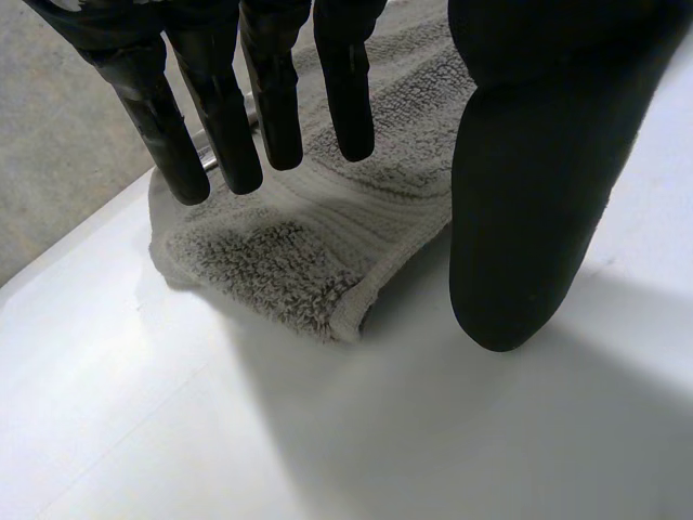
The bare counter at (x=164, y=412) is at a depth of 15 cm.
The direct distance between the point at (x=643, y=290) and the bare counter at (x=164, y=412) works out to 16 cm.
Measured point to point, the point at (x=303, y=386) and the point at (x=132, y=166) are 59 cm apart.
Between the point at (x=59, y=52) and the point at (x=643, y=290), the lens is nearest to the point at (x=643, y=290).
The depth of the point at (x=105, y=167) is 59 cm.
